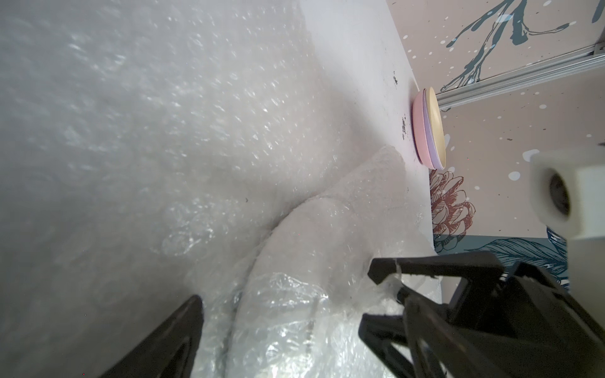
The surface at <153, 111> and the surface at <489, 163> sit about 31.6 in from each other.
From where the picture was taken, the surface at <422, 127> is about 19.0 in away.
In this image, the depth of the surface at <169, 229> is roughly 3.5 in.
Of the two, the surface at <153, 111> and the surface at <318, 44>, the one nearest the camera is the surface at <153, 111>.
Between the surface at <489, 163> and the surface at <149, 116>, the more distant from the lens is the surface at <489, 163>.
